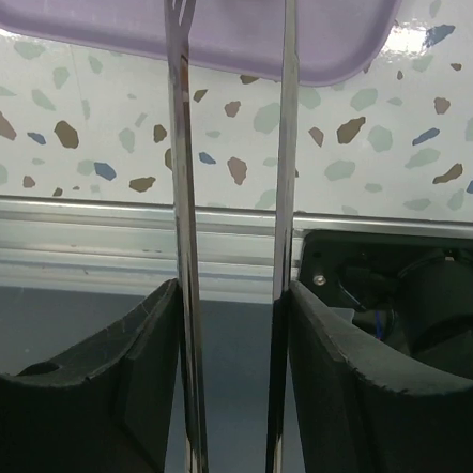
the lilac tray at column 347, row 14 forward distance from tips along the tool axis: 14.2 cm.
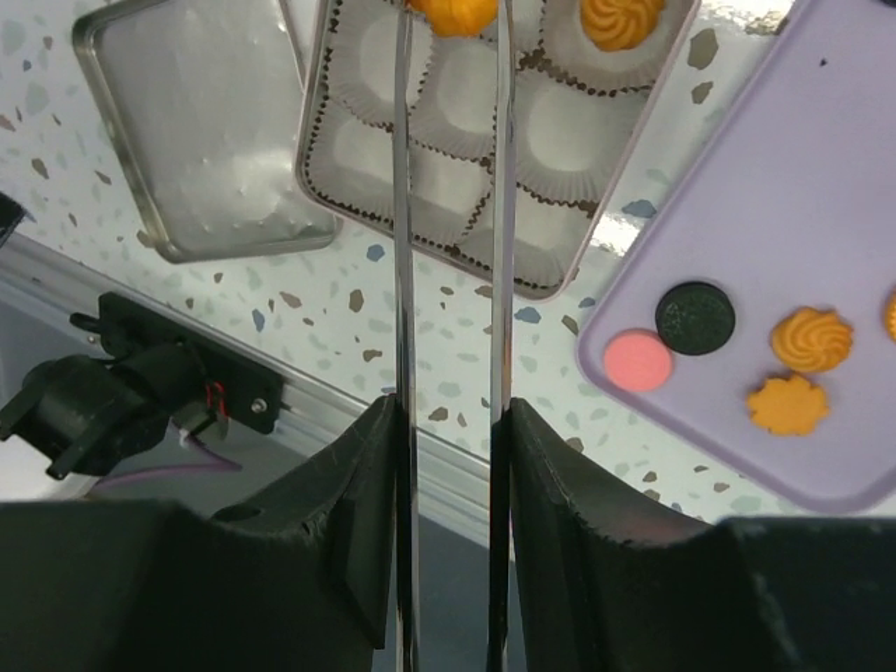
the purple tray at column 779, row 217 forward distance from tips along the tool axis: 16.9 cm.
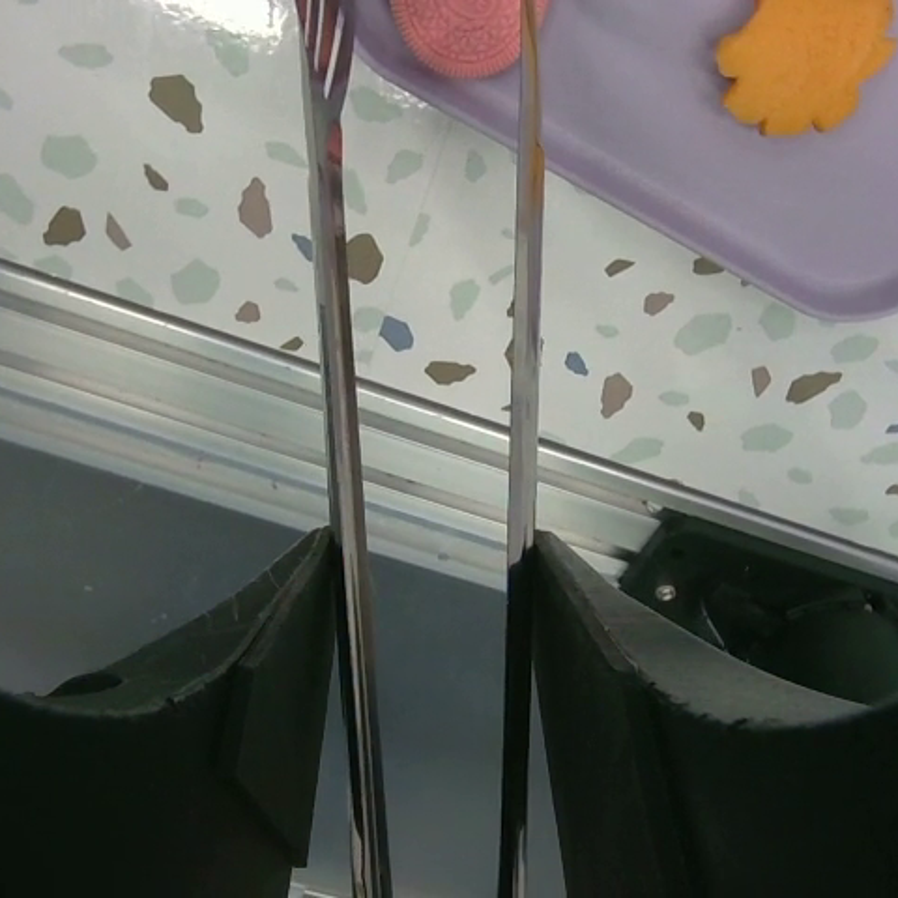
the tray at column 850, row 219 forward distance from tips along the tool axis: 13.2 cm.
